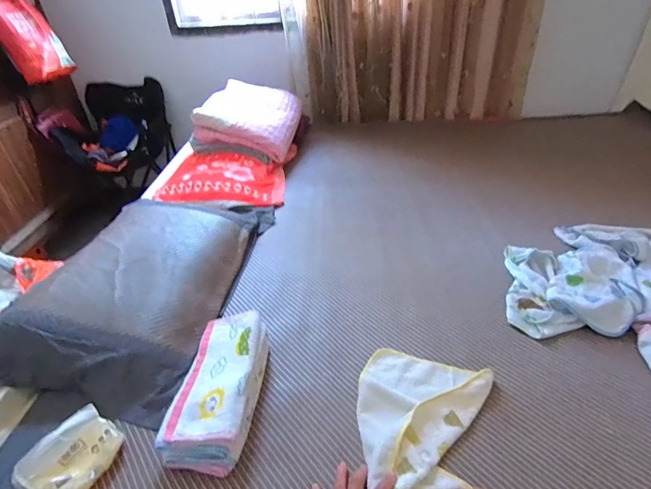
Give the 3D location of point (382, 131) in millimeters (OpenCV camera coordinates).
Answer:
(277, -548, 1853)

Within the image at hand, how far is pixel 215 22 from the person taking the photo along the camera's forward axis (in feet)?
6.007

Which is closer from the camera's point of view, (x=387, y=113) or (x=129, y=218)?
(x=129, y=218)

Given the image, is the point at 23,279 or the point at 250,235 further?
the point at 23,279

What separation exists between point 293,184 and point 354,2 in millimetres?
855

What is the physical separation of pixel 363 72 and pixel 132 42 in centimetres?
117.4

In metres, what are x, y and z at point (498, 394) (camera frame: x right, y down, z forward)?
(0.311, 0.270, 0.669)

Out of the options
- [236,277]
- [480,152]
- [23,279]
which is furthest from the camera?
[480,152]

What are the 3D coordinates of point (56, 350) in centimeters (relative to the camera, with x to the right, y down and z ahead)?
(-48.4, 19.2, 65.4)

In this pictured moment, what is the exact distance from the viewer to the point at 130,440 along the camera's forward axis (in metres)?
0.603

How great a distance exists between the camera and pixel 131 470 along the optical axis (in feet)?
1.855

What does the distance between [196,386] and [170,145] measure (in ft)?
5.868

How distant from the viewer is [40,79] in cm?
156.6

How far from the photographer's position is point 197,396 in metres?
0.593

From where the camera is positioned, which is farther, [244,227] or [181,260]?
[244,227]

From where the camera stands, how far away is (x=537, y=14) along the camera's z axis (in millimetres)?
1687

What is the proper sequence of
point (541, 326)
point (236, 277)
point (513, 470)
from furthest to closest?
point (236, 277) → point (541, 326) → point (513, 470)

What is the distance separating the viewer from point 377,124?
1913mm

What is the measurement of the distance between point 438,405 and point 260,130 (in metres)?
1.137

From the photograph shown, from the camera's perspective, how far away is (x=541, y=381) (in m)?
0.701

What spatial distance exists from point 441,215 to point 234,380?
31.61 inches

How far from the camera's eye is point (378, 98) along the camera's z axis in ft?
6.016

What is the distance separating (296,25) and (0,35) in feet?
3.901
